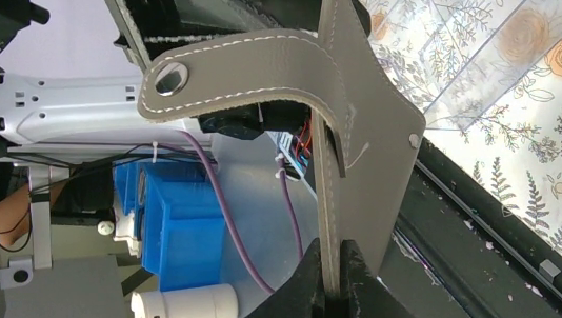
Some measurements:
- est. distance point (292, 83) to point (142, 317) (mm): 713
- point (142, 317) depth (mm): 736
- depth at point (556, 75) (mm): 299
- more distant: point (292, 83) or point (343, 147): point (343, 147)
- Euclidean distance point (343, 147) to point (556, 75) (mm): 243
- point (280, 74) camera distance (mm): 113
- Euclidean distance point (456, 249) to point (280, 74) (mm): 320
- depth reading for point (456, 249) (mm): 376
